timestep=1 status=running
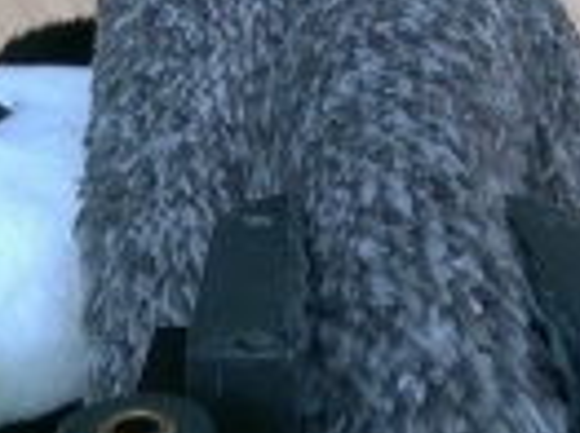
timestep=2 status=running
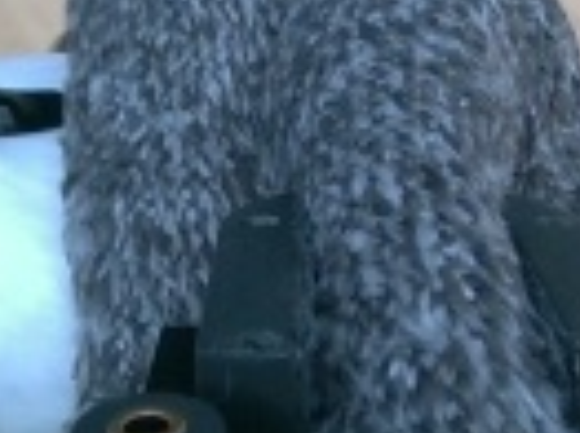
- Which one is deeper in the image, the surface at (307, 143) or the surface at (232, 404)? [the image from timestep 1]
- The surface at (307, 143) is further away.
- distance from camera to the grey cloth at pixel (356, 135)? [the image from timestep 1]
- It's roughly 4in from the lens.
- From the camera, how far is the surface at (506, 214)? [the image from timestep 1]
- Around 4in.
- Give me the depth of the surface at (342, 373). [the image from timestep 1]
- About 3in.
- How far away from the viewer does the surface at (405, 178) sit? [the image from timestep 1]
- It's roughly 4in from the lens.
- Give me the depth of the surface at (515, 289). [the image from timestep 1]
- Estimated at 3in.
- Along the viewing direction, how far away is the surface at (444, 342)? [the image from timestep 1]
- 3in or so.
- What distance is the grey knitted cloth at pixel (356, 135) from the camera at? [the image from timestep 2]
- Roughly 4in.
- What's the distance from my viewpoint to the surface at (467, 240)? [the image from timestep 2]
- That's 4in.
